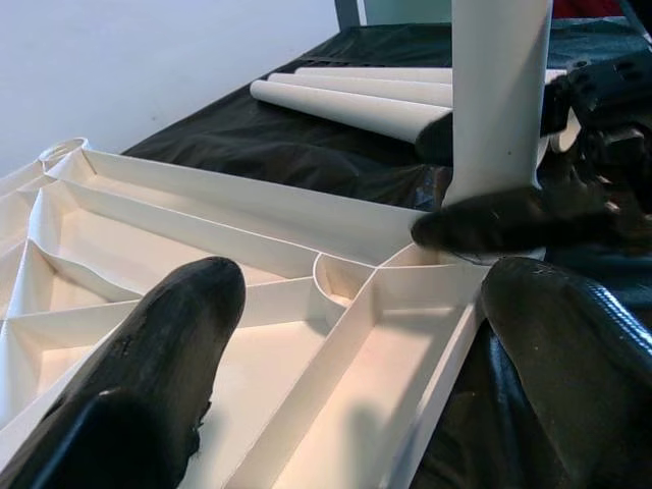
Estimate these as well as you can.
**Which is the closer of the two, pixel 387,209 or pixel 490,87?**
Pixel 490,87 is the nearer one.

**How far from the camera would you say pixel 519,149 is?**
That's 158 millimetres.

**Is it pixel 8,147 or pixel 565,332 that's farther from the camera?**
I'd go with pixel 8,147.

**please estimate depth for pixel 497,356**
It's 181 millimetres away.

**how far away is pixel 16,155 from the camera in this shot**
About 425 millimetres.

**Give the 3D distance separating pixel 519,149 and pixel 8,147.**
About 482 millimetres, straight-line.

